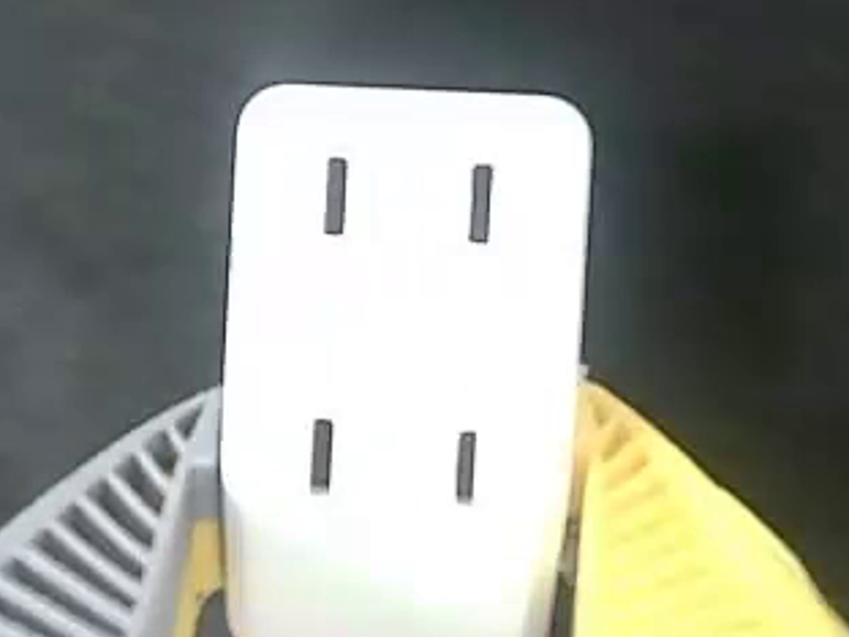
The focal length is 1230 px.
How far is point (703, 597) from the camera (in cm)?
9.2
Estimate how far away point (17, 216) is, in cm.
14.4
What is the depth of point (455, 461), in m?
0.107
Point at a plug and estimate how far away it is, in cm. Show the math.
Pixel: (409, 227)
Edges: (224, 402), (572, 420)
Apparent size = √((572 − 224)² + (420 − 402)²) = 348 px
Physical size ≈ 3.1 cm
Distance = focal length × physical size / apparent size = 1230 × 3.1 / 348 = 11.0 cm
